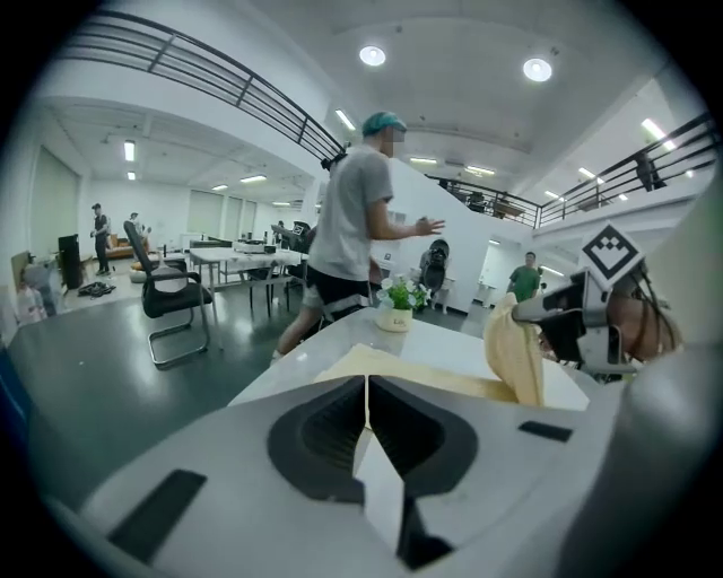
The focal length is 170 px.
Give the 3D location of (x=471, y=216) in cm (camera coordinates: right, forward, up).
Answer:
(238.9, 327.7, 165.6)

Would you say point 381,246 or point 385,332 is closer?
point 385,332

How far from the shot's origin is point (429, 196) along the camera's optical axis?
11.398 ft

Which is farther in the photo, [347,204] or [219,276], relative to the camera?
[219,276]

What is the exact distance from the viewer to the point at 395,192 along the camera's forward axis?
12.126 feet

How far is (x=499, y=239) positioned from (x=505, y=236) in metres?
0.683

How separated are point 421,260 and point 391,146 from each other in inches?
100.39

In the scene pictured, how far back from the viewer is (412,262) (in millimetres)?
3815

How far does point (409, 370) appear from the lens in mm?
330

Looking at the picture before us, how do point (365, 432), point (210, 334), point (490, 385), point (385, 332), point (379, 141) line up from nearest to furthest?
1. point (365, 432)
2. point (490, 385)
3. point (385, 332)
4. point (379, 141)
5. point (210, 334)

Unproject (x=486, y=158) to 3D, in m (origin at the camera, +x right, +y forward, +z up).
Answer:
(4.781, 4.851, 5.186)

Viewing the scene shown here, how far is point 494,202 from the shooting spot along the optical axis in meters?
4.157

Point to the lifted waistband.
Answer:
[516,350]

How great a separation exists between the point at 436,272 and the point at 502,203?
159.63 inches

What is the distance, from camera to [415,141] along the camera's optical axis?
556.7 centimetres

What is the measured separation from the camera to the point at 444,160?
610.0 cm

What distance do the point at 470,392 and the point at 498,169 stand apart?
890.6 centimetres

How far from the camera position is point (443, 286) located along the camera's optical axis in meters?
3.363
